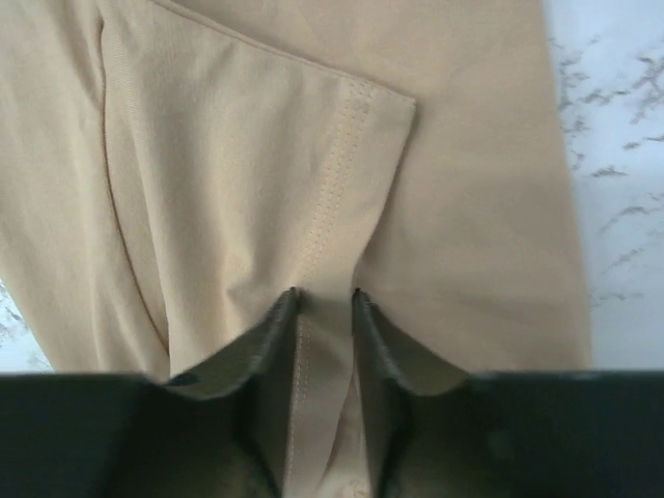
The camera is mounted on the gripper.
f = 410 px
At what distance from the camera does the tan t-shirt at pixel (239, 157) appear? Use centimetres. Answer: 14.9 centimetres.
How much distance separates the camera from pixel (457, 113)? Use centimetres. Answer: 13.6 centimetres.
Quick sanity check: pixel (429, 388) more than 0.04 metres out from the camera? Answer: Yes.
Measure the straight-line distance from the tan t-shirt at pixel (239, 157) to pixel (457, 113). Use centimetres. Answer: 7.8 centimetres.
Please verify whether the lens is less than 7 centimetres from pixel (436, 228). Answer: No.
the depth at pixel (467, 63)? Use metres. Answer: 0.131 metres.
